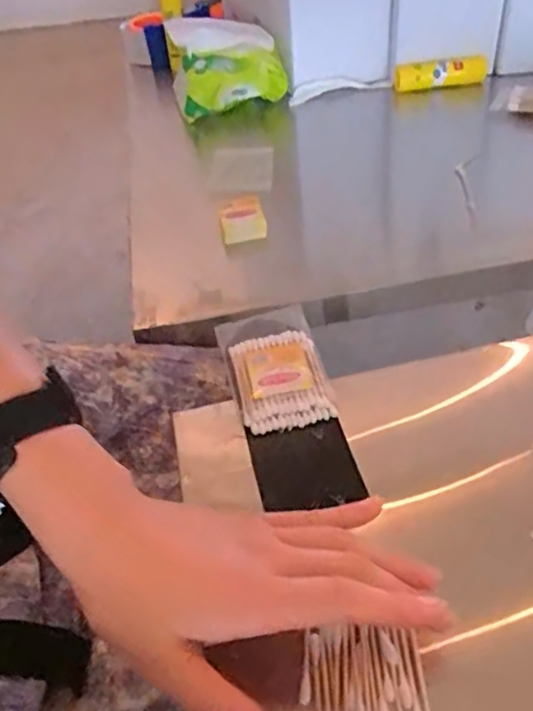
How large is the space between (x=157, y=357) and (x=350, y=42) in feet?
1.949

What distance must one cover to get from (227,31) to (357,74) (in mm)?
186

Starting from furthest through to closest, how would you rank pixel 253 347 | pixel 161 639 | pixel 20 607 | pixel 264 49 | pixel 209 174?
pixel 264 49 → pixel 209 174 → pixel 253 347 → pixel 20 607 → pixel 161 639

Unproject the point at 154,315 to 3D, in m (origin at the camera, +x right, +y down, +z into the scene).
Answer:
(-0.092, -0.032, 0.516)

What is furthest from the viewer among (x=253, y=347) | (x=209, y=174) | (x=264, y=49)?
(x=264, y=49)

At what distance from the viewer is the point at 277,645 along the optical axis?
0.327 m

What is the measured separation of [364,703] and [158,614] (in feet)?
0.339

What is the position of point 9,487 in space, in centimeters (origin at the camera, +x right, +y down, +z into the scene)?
(-11.9, 6.1, 29.1)

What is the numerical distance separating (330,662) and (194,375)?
0.245 metres

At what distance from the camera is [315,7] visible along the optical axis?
34.17 inches

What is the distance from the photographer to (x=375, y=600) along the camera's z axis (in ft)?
0.848

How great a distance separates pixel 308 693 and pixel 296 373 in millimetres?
198

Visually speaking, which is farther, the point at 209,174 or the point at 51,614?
the point at 209,174

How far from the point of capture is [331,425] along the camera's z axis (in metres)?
0.396

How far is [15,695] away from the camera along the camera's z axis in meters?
0.337

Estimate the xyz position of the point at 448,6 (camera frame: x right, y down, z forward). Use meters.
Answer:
(0.264, -0.506, 0.915)

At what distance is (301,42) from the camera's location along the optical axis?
0.903 m

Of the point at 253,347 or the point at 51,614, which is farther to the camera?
the point at 253,347

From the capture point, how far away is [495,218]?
843 mm

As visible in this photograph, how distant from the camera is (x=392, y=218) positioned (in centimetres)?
96.9

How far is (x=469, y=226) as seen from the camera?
88.7cm

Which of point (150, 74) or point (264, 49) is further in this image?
point (150, 74)

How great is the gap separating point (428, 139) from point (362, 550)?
70.4cm
